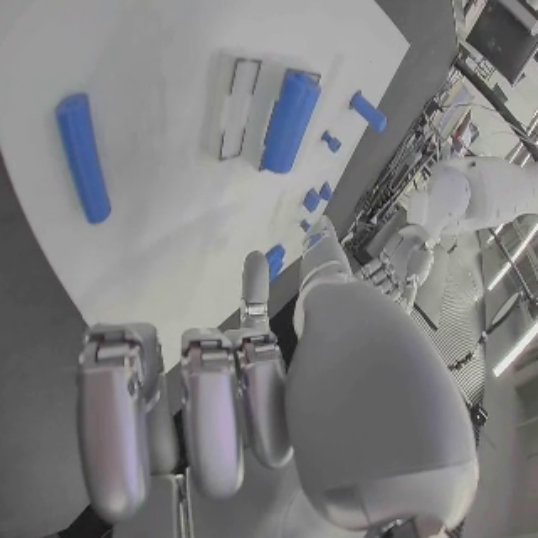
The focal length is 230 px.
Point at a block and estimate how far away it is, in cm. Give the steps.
Pixel: (288, 121)
Edges: (271, 170), (306, 72)
Apparent span = √((306 - 271)² + (170 - 72)²) = 104 px
Actual span ≈ 6.3 cm
Distance = focal length × actual span / apparent span = 230 × 6.3 / 104 = 13.9 cm
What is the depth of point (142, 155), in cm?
9.4
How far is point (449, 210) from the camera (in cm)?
31.9
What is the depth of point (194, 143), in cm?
11.7
